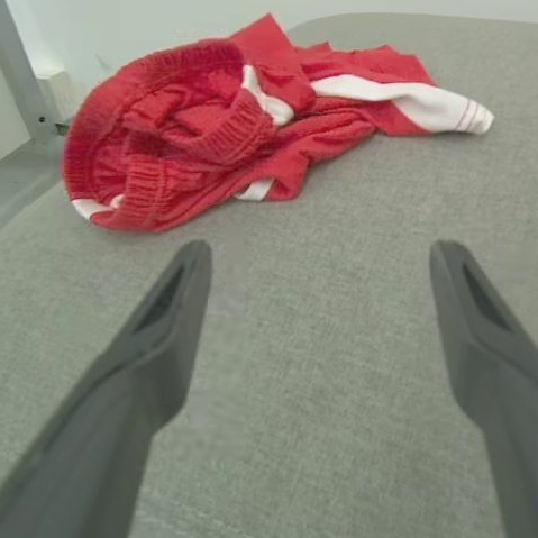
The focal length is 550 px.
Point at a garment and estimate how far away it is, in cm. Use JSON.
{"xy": [193, 135], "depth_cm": 27.0}
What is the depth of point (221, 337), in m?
0.230
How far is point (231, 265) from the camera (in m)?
0.254
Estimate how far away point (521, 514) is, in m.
0.068
